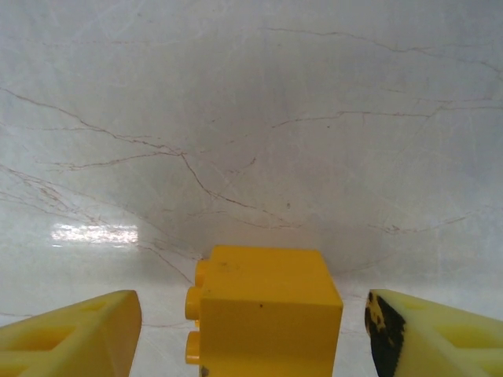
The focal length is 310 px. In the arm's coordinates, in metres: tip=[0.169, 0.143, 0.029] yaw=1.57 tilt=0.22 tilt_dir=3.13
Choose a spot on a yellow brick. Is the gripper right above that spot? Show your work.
Yellow brick: at (268, 302)
Where the gripper would land: (252, 305)
Error right in the image: about 0.004 m
Error up in the image: about 0.008 m
Image right, in the arm's axes = (cos(yaw), sin(yaw)) = (cos(1.57), sin(1.57)) = (0.001, 1.000)
Image up, in the arm's axes = (-sin(yaw), cos(yaw)) = (-1.000, 0.001)
Move = error right * image right + error up * image up = 0.004 * (0.001, 1.000) + 0.008 * (-1.000, 0.001) = (-0.008, 0.004) m
Goal = tip + move = (0.169, 0.143) + (-0.008, 0.004) = (0.161, 0.147) m
Distance to move = sqrt((-0.008)^2 + 0.004^2) = 0.009 m
Lined up (within 0.02 m)? 0.009 < 0.02, so yes
